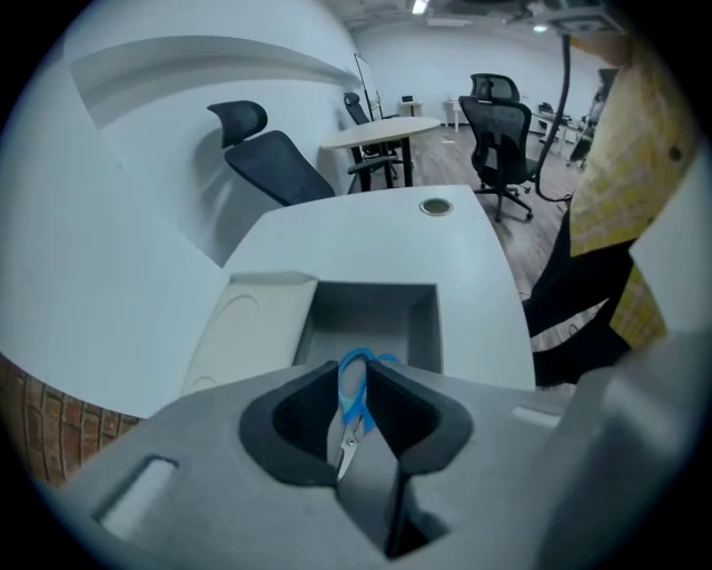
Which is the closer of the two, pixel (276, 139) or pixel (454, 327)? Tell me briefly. Pixel (454, 327) is in front.
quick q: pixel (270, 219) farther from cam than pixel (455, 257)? Yep
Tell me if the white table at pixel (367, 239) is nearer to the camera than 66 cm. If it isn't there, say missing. Yep
